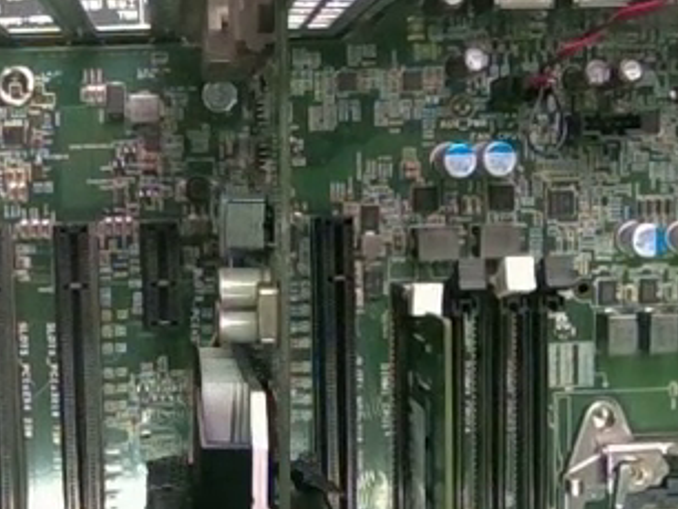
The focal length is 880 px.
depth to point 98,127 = 20.3cm
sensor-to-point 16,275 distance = 20.2cm
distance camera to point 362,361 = 21.9cm
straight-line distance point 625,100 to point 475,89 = 3.7cm
